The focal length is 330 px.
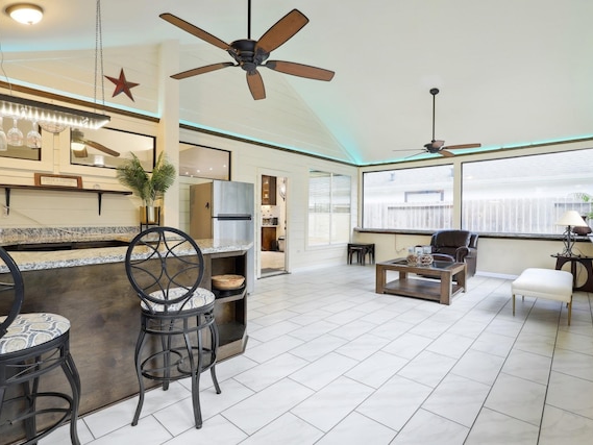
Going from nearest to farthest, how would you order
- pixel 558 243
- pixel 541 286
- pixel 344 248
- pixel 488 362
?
pixel 488 362 → pixel 541 286 → pixel 558 243 → pixel 344 248

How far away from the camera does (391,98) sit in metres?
5.88

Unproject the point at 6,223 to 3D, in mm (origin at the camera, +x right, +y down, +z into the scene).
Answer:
(-3084, 11, 3506)

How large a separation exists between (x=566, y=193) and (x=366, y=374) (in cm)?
570

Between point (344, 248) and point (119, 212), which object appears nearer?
point (119, 212)

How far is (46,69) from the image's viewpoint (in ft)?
12.2

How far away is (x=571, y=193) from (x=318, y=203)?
4.71 metres

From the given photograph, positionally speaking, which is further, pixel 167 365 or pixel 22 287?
pixel 167 365

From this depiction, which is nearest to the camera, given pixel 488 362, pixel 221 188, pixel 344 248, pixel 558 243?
pixel 488 362

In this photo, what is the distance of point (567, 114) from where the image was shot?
5.29 metres

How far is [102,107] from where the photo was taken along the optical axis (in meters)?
4.16

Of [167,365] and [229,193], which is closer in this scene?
[167,365]

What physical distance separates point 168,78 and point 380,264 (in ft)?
13.3

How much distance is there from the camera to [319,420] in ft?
6.39

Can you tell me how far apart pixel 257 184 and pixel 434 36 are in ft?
11.9

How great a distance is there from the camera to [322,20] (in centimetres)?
448

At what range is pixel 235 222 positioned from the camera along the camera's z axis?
4932 mm

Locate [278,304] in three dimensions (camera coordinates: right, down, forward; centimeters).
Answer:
(-24, 112, 447)

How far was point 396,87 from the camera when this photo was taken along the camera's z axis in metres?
5.55

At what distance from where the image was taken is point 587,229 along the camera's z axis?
5.47 metres

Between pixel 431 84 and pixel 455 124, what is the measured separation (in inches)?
47.6

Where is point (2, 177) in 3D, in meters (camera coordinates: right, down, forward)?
(-3.09, -0.47, 3.46)

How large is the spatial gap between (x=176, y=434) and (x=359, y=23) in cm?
492
